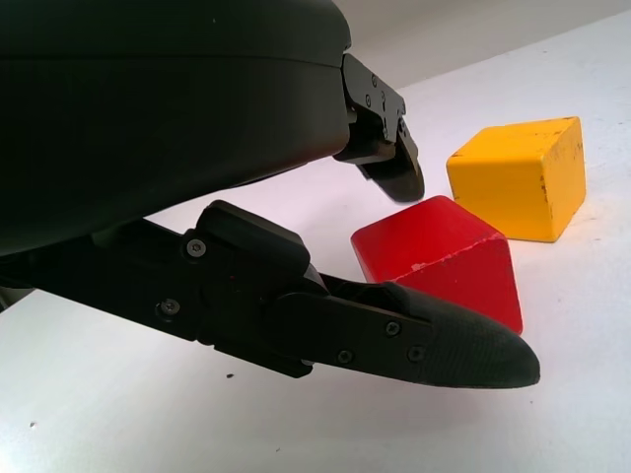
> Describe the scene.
A black robotic gripper reaches in from the left over a pale surface. Two solid-coloured blocks, one red and one yellow-orange, sit on the right, with the red one partly hidden behind a gripper finger.
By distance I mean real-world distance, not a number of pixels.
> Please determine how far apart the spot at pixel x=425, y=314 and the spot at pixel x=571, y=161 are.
5.5 inches.
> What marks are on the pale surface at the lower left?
Small dark specks
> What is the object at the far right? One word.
Block
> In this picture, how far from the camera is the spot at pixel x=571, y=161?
6.9 inches.
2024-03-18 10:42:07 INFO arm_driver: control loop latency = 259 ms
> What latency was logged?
The logged control loop latency was 259 ms.
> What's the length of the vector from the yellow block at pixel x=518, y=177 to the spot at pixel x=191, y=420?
7.2 inches.
